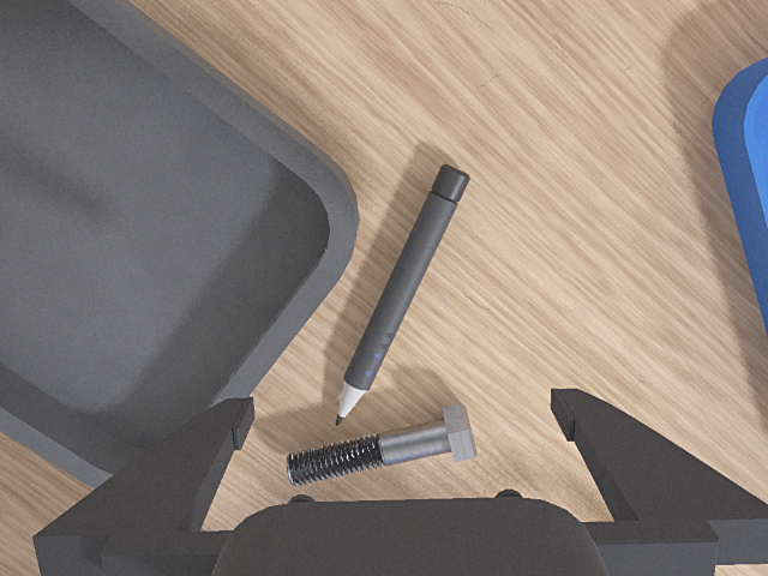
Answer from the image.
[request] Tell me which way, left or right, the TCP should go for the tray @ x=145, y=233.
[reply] left
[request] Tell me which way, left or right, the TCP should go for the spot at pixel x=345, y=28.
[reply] left
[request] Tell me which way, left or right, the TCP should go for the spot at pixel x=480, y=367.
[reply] right
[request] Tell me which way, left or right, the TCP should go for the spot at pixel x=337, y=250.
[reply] left
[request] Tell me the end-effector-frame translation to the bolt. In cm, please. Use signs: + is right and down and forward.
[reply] (-0.4, 3.6, 3.9)
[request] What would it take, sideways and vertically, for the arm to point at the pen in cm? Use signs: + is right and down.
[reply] (0.1, -2.0)
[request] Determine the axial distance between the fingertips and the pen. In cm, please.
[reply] 4.4
